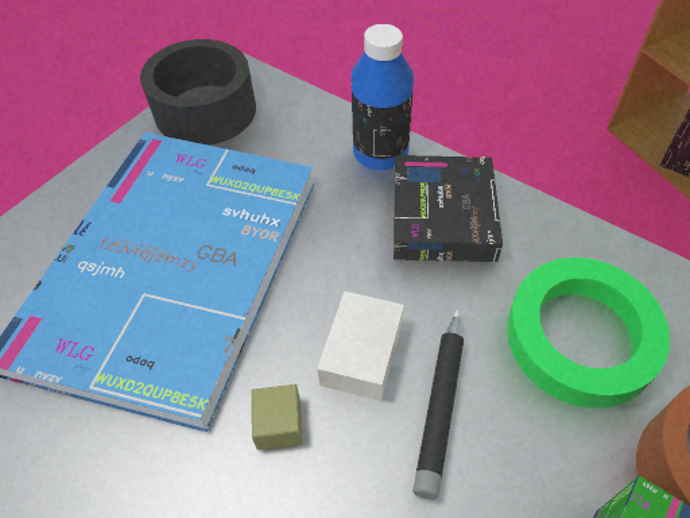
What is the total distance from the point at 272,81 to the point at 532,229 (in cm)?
31.2

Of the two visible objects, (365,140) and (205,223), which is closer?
(205,223)

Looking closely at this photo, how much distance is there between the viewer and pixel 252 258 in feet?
1.601

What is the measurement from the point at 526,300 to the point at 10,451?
373mm

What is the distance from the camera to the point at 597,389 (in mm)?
413

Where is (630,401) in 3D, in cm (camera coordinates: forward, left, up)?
(43.2, -20.6, -10.3)

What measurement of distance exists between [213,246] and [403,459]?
219 mm

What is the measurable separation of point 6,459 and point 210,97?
0.323 m

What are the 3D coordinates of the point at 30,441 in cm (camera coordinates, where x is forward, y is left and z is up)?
(43.5, 21.1, -12.2)

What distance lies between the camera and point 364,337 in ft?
1.437

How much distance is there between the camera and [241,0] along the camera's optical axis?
185.9 cm

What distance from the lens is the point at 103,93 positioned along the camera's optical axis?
63.99 inches

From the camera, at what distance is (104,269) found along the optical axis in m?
0.487

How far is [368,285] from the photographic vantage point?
49.7cm

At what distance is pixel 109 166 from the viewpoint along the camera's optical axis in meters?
0.581

